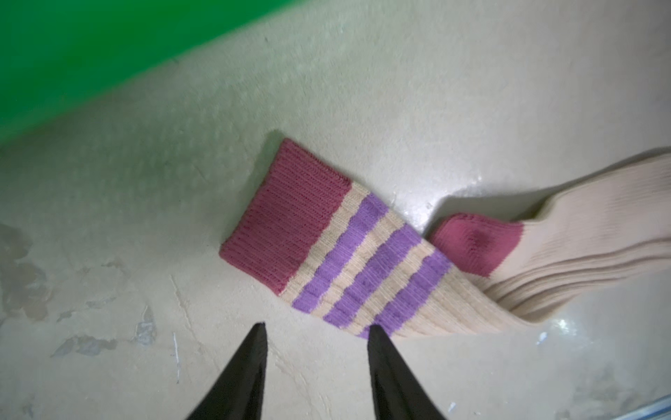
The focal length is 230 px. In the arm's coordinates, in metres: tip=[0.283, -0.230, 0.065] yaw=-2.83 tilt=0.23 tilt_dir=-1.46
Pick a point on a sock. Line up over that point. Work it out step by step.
Sock: at (318, 239)
Where the gripper would land: (321, 277)
Gap right in the picture ~ -0.001 m
Gap up in the picture ~ 0.021 m
Picture right, in the arm's axes = (cos(yaw), sin(yaw)) = (cos(-2.83), sin(-2.83)) = (-0.952, -0.307)
Picture up, in the arm's axes = (-sin(yaw), cos(yaw)) = (0.307, -0.952)
Move = gap right * picture right + gap up * picture up = -0.001 * (-0.952, -0.307) + 0.021 * (0.307, -0.952) = (0.007, -0.020) m
Goal = tip + move = (0.283, -0.230) + (0.007, -0.020) = (0.290, -0.250) m
Distance to move = sqrt(0.007**2 + (-0.020)**2) = 0.021 m
Lined up to begin with (within 0.02 m)? 0.021 >= 0.02, so no
